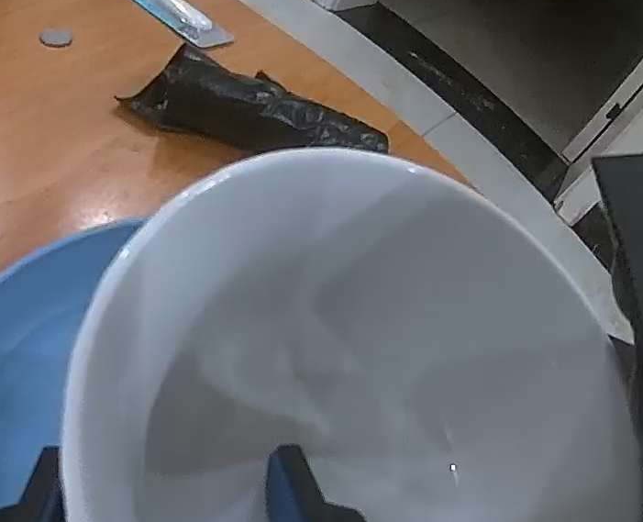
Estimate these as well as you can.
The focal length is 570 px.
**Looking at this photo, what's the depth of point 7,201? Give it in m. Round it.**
Its depth is about 0.21m.

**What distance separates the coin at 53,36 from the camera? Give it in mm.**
I'd say 284mm.

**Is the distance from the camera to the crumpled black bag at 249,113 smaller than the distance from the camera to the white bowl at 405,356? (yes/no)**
No

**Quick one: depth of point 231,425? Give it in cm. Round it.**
13cm or so.

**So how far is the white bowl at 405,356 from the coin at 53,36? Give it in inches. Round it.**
Around 11in, point to point.

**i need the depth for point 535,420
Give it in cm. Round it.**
The camera is 13cm from point 535,420.

